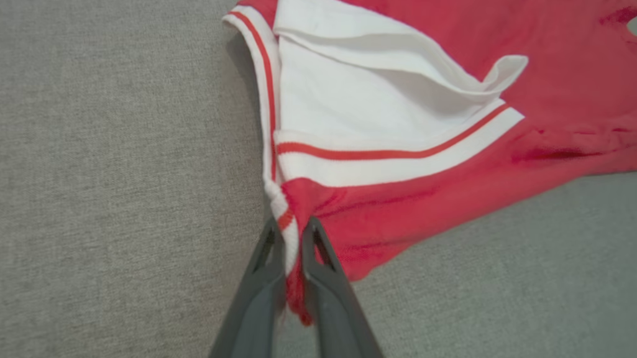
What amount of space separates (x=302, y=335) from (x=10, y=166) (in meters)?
0.160

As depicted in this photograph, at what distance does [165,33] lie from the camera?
19.0cm

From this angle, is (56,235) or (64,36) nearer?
(56,235)

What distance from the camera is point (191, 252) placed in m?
0.137

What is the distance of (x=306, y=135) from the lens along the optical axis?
141 mm

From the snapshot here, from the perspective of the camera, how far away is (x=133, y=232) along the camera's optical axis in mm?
134

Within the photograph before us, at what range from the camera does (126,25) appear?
0.186 m

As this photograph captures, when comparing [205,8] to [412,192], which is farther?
[205,8]

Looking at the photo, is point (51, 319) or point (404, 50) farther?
point (404, 50)

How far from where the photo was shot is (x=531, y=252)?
19.8 cm

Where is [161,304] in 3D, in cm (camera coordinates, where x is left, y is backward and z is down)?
(7.0, -12.6, 5.5)

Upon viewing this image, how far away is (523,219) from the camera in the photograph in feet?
0.674

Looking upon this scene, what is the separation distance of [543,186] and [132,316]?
0.237 metres

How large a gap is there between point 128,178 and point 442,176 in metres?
0.161

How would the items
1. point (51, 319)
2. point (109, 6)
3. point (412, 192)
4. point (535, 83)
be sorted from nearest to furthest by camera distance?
point (51, 319) → point (412, 192) → point (109, 6) → point (535, 83)

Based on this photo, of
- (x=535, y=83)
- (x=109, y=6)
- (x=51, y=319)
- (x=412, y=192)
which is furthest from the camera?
(x=535, y=83)

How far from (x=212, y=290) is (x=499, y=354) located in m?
0.162

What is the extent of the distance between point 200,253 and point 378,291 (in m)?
0.093

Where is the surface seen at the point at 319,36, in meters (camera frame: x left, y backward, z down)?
(0.000, -0.162, -0.073)

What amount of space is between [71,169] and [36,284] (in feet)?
0.177

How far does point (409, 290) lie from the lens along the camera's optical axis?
16.3 cm

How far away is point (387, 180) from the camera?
0.153 meters

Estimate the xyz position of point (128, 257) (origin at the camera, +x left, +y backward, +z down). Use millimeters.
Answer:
(86, -129, 35)
